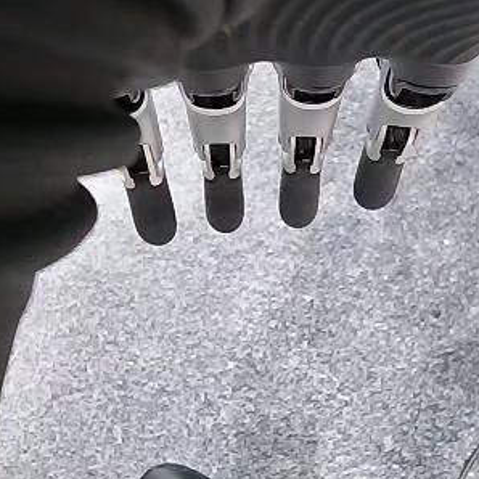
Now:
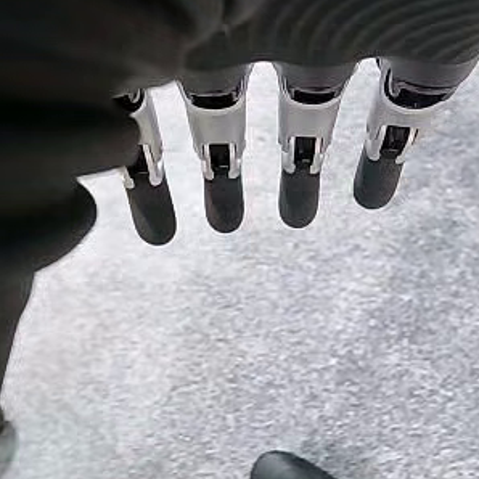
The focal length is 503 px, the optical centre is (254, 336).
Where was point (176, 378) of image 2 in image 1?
[57, 385]
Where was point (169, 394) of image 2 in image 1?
[49, 404]
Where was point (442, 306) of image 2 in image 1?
[343, 307]
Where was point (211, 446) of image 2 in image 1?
[94, 460]
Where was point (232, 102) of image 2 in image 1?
on the gripper
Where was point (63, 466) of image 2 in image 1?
out of view
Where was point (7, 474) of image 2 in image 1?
out of view
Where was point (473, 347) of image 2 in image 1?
[371, 350]
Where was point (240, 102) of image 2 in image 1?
on the gripper
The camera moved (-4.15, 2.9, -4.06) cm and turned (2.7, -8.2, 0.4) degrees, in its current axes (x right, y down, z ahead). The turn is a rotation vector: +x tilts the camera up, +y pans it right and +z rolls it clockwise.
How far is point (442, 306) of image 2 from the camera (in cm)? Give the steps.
Same point in image 1: (343, 307)
Lens distortion: small
Without the rotation = (343, 307) rotated by (-2.7, 8.2, -0.4) degrees = (419, 329)
Shift in x = 419 - 442 = -23 px
Pixels from centre = 419 - 254 = 165 px
Depth = (focal length * move right - pixels from centre * move ahead) / shift = (503 * (-4.15) - 165 * (-4.06)) / (-23) = (-2087.45 - (-669.9)) / (-23) = -1417.55 / (-23) = 61.6 cm
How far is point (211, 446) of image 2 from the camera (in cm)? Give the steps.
Same point in image 1: (94, 460)
Lens distortion: small
Without the rotation = (94, 460) rotated by (-2.7, 8.2, -0.4) degrees = (170, 482)
Shift in x = 170 - 211 = -41 px
Pixels from centre = 170 - 254 = -84 px
Depth = (focal length * move right - pixels from centre * move ahead) / shift = (503 * (-4.15) - (-84) * (-4.06)) / (-41) = (-2087.45 - 341.04) / (-41) = -2428.49 / (-41) = 59.2 cm
